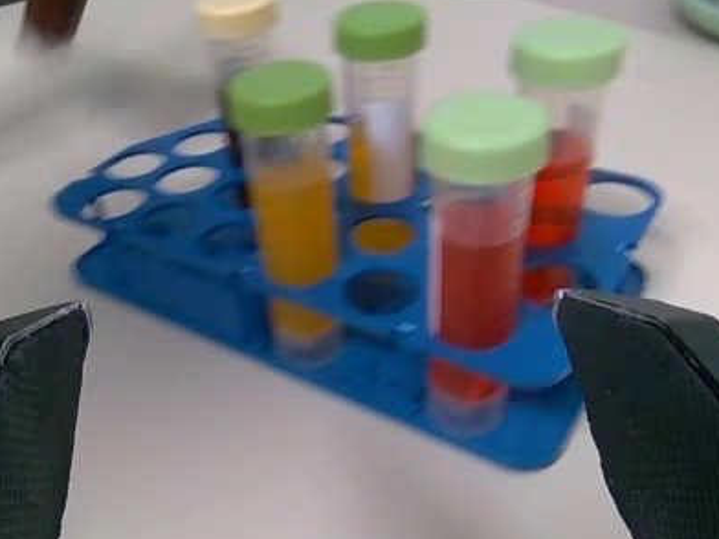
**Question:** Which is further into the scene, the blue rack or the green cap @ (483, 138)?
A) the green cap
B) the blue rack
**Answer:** B

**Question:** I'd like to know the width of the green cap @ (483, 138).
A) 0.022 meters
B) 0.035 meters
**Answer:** B

